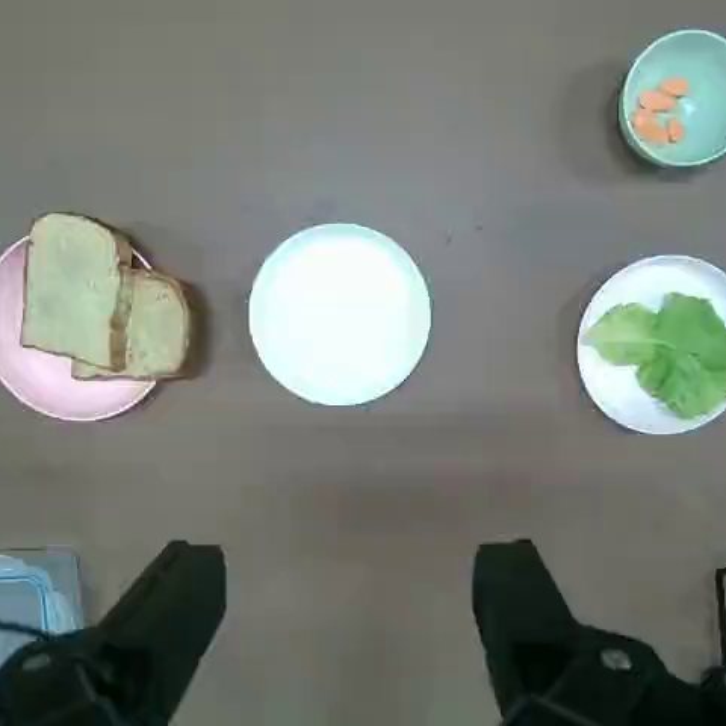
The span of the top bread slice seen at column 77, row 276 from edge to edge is 10.5 centimeters.
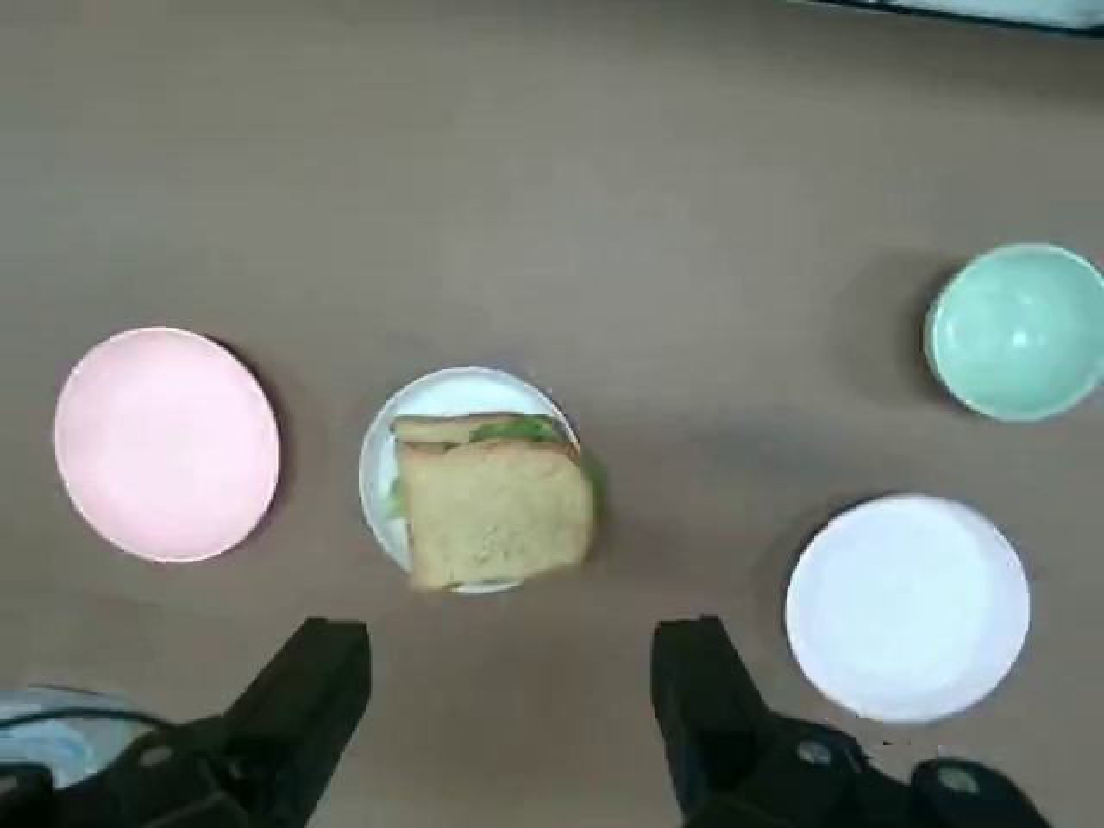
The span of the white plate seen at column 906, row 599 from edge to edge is 18.9 centimeters.
